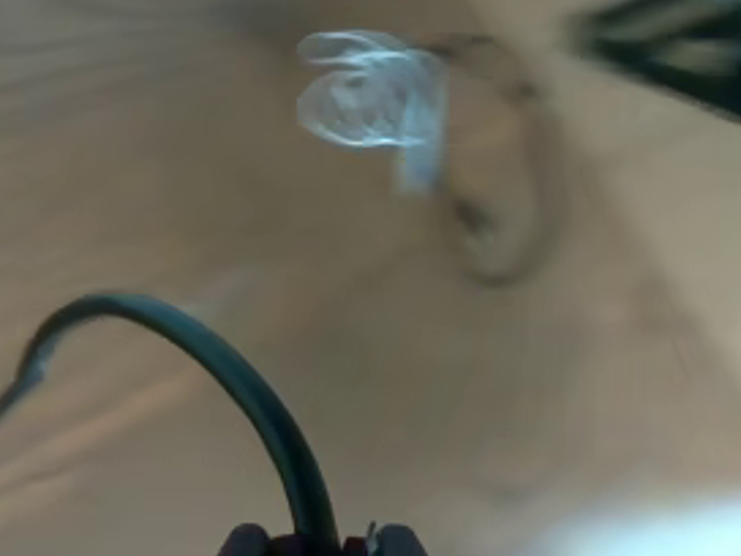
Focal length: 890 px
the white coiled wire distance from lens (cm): 78.0
